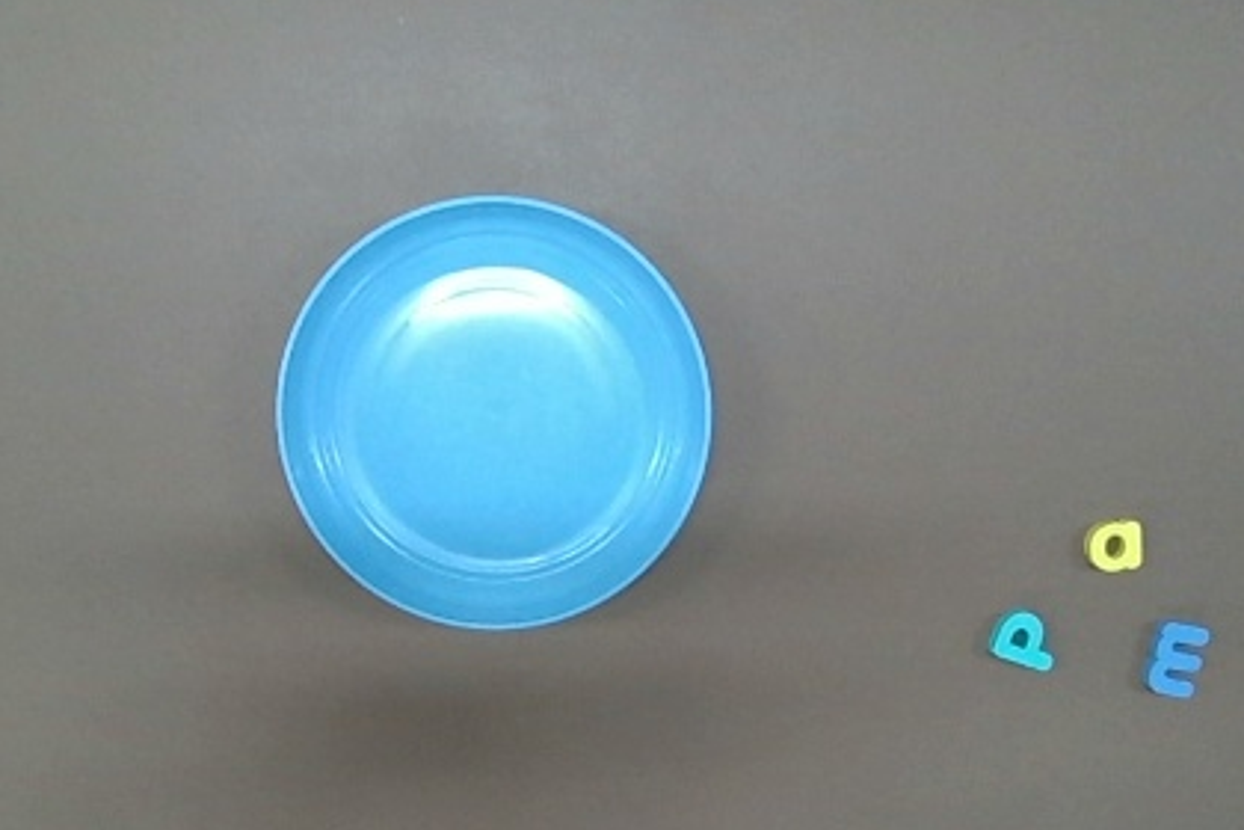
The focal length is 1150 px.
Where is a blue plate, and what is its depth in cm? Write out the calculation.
Position in the image: (493, 413)
Opposite edges: (276, 413), (712, 413)
Apparent span = 712 − 276 = 436 px
Actual span ≈ 19.9 cm
Depth = focal length × actual span ÷ apparent span = 1150 × 19.9 ÷ 436 = 52.5 cm
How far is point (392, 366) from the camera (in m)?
0.54
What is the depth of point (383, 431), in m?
0.55
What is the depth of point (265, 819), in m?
0.58
